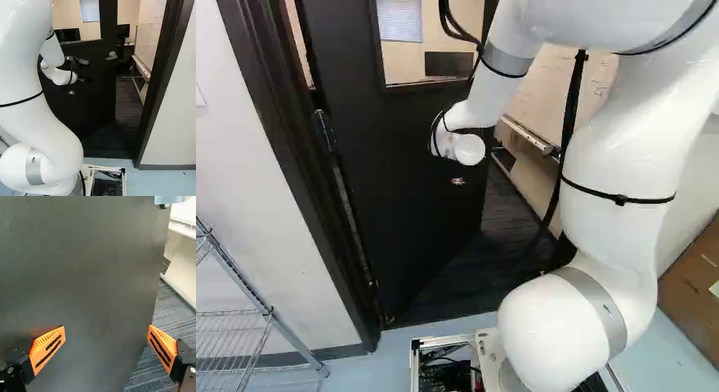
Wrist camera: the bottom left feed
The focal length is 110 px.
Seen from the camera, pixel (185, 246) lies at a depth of 112 cm.
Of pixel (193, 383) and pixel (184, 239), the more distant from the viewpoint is pixel (184, 239).
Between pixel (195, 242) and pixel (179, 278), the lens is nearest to pixel (195, 242).
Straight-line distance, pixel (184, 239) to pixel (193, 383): 143 cm.
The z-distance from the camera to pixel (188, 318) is 102 cm.
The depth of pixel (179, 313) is 109 cm.
